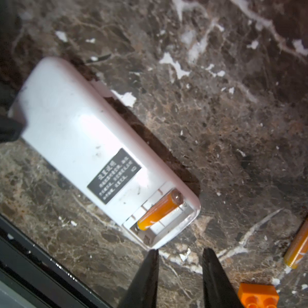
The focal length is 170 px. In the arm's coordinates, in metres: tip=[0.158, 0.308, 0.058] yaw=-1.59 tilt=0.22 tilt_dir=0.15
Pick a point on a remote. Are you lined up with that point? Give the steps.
Remote: at (73, 133)
Spot straight below the gripper: (178, 223)
Error right in the image ≈ -0.063 m
Error up in the image ≈ 0.061 m
Image right, in the arm's axes = (cos(yaw), sin(yaw)) = (cos(-1.59), sin(-1.59)) = (-0.019, -1.000)
Image up, in the arm's axes = (-sin(yaw), cos(yaw)) = (1.000, -0.019)
Move = error right * image right + error up * image up = -0.063 * (-0.019, -1.000) + 0.061 * (1.000, -0.019) = (0.062, 0.062) m
New position = tip + move = (0.158, 0.308) + (0.062, 0.062) = (0.220, 0.370) m
Length of the move = sqrt(0.062^2 + 0.062^2) = 0.088 m
Lined up (within 0.02 m)? 0.088 >= 0.02, so no
